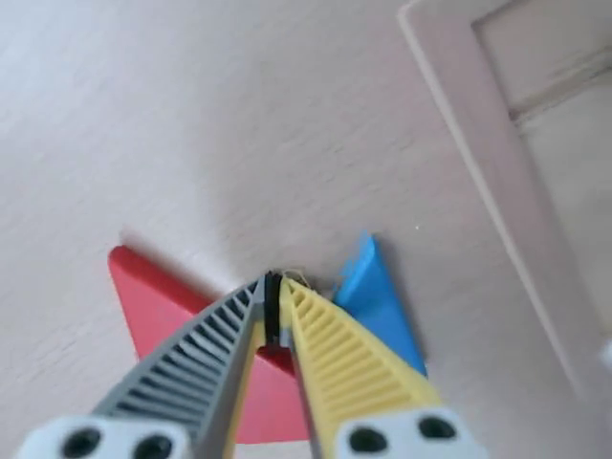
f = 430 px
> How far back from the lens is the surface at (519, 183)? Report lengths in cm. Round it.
10 cm from the camera.
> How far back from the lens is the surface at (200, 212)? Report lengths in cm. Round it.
11 cm from the camera.
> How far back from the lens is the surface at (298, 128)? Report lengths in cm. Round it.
10 cm from the camera.
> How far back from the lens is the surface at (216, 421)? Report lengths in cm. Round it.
8 cm from the camera.
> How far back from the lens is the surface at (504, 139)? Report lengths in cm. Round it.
10 cm from the camera.
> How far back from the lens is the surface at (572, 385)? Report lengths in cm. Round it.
13 cm from the camera.
